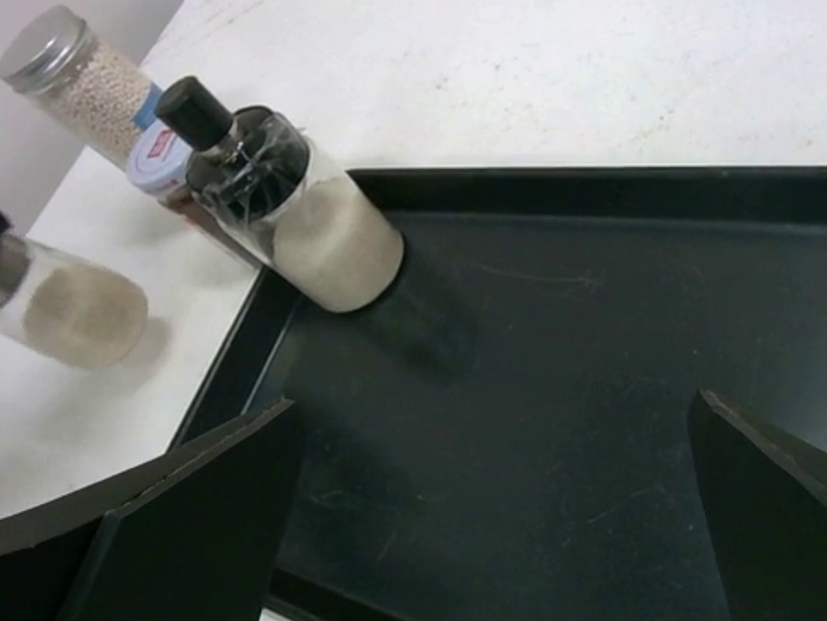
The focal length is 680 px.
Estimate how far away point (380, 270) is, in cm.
37.7
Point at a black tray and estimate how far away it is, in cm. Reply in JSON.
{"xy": [497, 535], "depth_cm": 29.0}
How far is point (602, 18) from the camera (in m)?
0.429
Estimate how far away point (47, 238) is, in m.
0.602
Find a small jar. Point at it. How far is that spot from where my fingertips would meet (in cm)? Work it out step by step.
Where the fingertips would meet: pixel (494, 410), depth ≈ 14.9 cm
Small jar: pixel (57, 62), depth ≈ 38.8 cm
Forward = object depth - fingertip depth = 38.8 - 14.9 = 23.9 cm
Right of the fingertips ≈ -26.2 cm
Down from the fingertips ≈ -17.0 cm
Straight-line distance = √(forward² + right² + down²) = √(23.9² + (-26.2)² + (-17.0)²) = 39.3 cm
